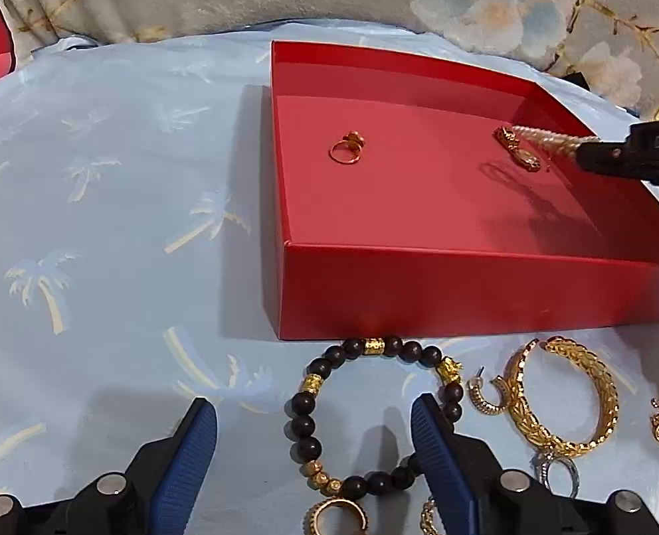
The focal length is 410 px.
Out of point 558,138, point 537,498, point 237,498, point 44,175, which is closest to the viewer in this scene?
point 537,498

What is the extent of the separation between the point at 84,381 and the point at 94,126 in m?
0.217

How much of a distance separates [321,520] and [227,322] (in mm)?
82

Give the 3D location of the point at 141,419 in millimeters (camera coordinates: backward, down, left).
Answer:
(-120, 50, 63)

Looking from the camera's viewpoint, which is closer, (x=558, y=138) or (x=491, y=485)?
(x=491, y=485)

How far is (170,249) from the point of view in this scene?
179 mm

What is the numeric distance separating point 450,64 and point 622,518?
338 millimetres

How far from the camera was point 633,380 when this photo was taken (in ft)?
0.528

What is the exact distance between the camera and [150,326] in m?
0.147

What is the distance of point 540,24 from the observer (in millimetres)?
407

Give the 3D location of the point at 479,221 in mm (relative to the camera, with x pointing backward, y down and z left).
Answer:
(-228, -28, -88)

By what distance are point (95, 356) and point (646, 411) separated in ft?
0.815

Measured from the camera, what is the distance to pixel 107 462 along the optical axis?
10.6cm

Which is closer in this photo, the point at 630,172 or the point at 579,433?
the point at 579,433

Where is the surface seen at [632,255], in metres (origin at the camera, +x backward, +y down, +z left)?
(-0.226, -0.012, -0.209)

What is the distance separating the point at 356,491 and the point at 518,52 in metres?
0.549

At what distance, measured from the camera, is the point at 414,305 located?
0.145 metres

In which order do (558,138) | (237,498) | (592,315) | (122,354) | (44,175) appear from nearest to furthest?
(237,498)
(122,354)
(592,315)
(44,175)
(558,138)

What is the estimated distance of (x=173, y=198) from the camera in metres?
0.206

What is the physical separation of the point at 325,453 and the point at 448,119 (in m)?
0.293

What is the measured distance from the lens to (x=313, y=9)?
417mm

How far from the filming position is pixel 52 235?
0.174m

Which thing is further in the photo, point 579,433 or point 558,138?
point 558,138
